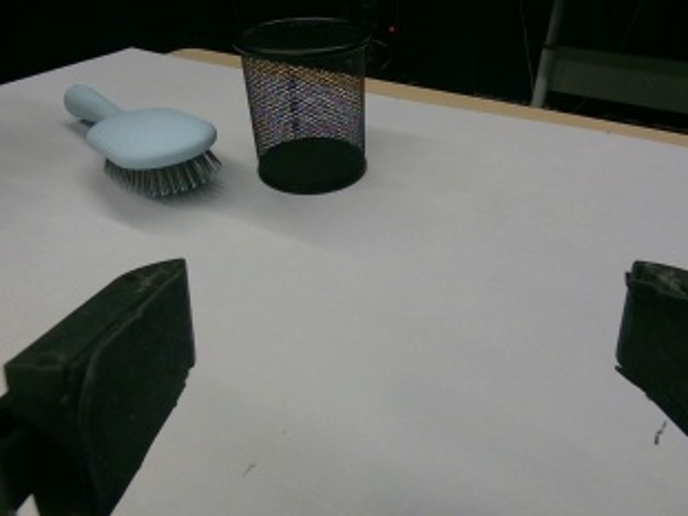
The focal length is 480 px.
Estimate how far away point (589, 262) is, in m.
0.28
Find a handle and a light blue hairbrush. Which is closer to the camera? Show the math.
Handle: pixel (87, 105), depth: about 41.6 cm
Light blue hairbrush: pixel (155, 142), depth: about 31.0 cm
Depths: 31.0 < 41.6
Closer: light blue hairbrush
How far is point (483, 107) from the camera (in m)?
0.53
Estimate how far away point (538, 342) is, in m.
0.23
